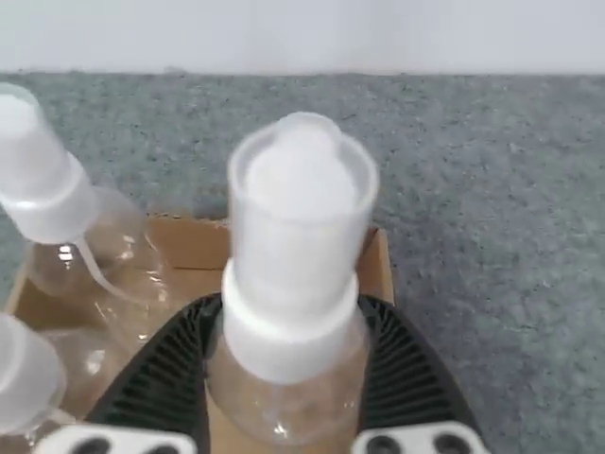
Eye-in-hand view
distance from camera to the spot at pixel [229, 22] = 31.5 cm
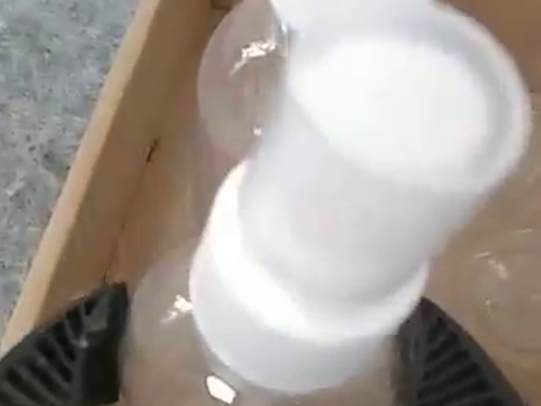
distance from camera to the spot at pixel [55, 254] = 16.0 cm
